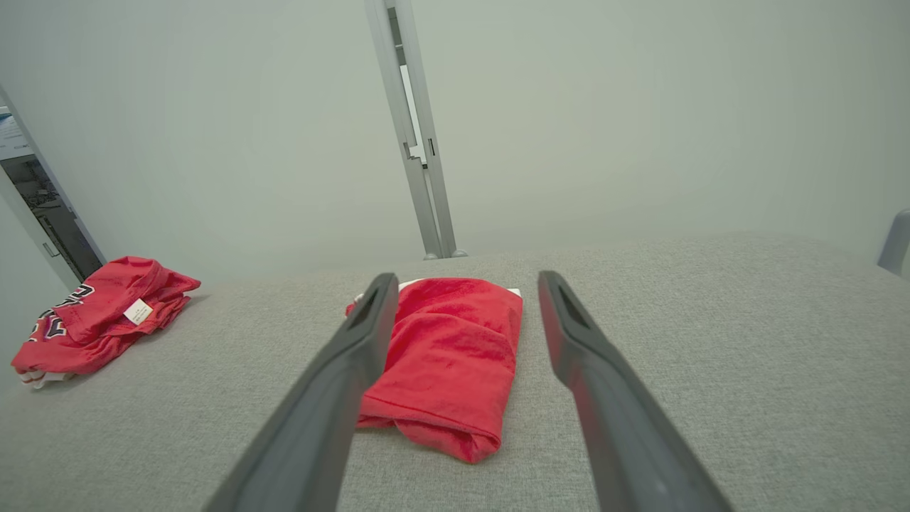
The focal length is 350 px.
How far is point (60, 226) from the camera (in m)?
0.939
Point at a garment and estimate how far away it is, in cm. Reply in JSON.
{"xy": [437, 395], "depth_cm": 23.4}
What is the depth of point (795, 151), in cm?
64.6
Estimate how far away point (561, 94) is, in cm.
65.6
